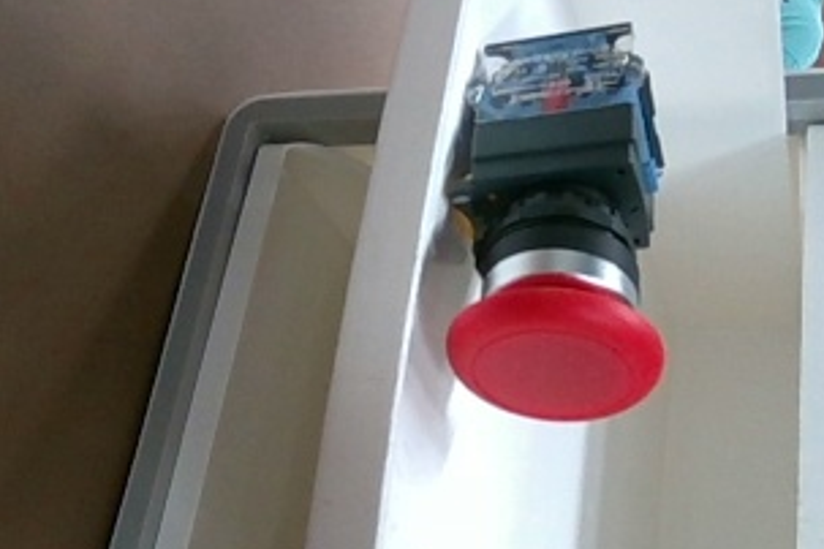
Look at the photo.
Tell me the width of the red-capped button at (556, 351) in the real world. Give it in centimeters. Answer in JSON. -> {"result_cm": 4.0}
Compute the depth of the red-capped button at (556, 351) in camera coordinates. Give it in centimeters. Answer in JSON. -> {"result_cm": 19.3}
